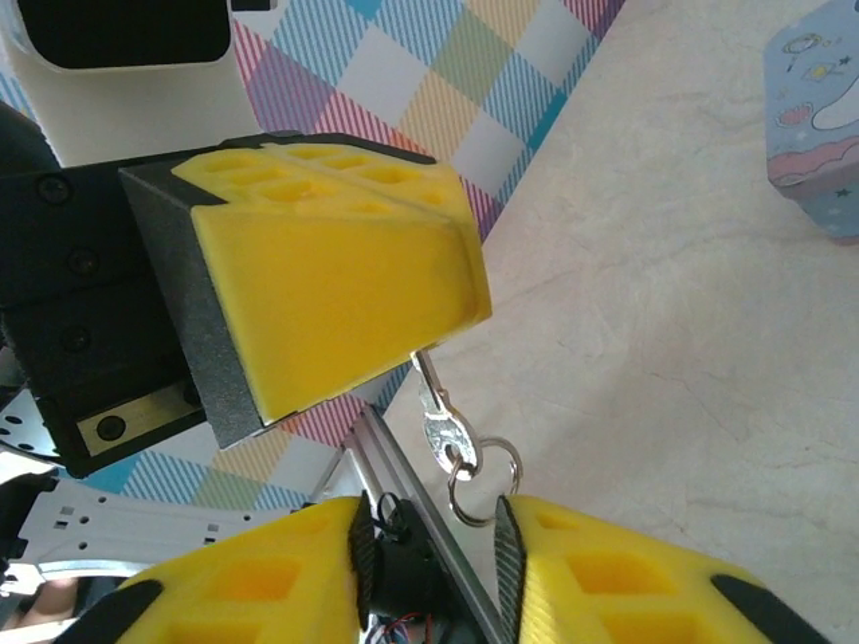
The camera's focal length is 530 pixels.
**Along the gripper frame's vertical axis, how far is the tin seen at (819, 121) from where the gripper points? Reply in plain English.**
About 4.5 cm up.

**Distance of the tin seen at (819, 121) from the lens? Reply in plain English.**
I'd say 28.9 cm.

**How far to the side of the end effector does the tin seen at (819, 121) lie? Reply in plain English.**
Close to 21.7 cm right.

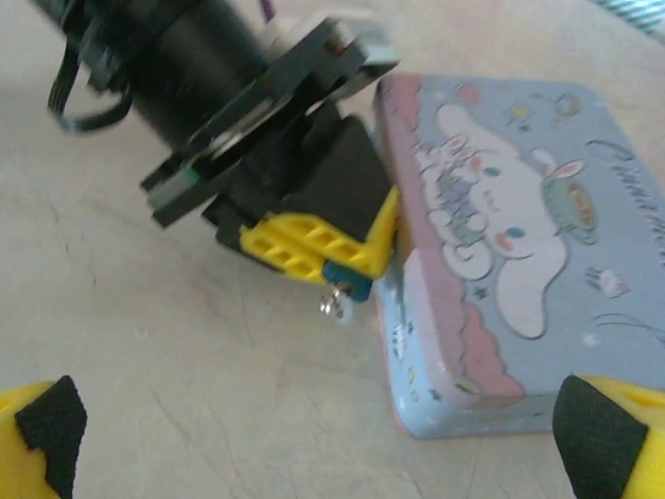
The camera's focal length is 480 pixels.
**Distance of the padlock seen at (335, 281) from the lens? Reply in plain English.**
I'd say 20.8 cm.

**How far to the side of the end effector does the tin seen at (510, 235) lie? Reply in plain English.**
Close to 8.4 cm right.

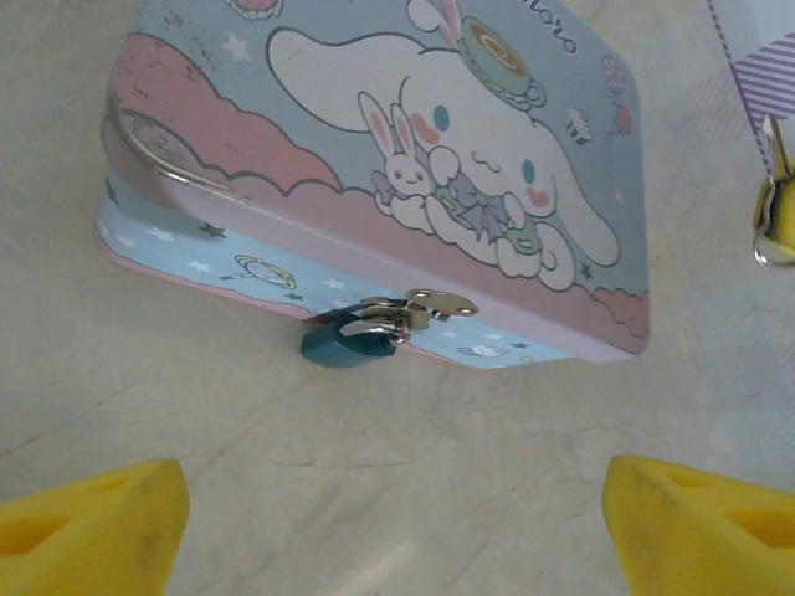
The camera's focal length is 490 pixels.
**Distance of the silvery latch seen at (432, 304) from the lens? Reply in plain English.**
I'd say 13.3 cm.

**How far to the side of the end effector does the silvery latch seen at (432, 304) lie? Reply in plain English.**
Close to 1.1 cm right.

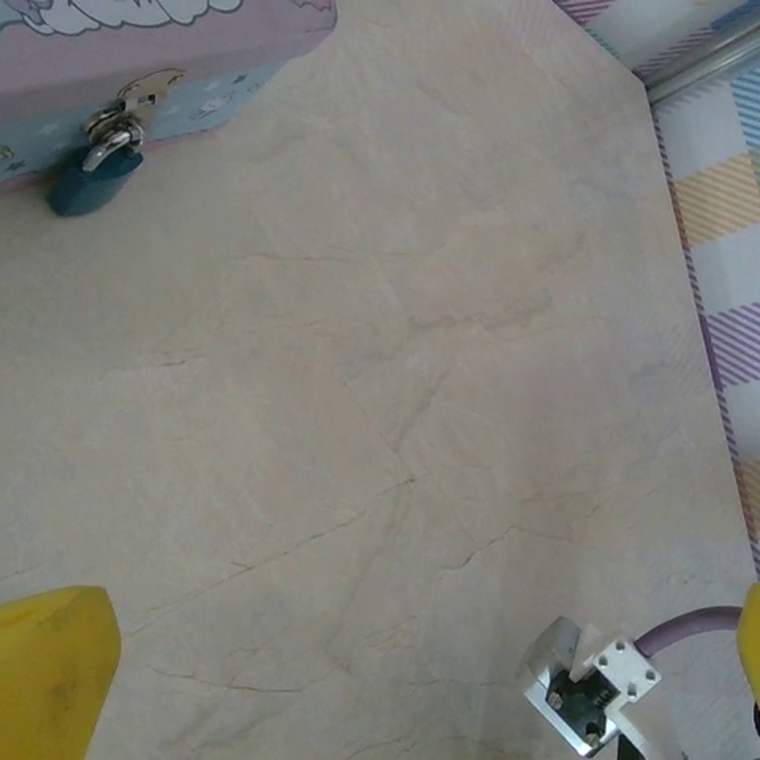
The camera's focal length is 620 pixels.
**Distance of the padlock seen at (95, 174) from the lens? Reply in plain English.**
I'd say 19.4 cm.

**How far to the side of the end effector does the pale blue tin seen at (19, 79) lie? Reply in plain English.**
Close to 8.9 cm left.

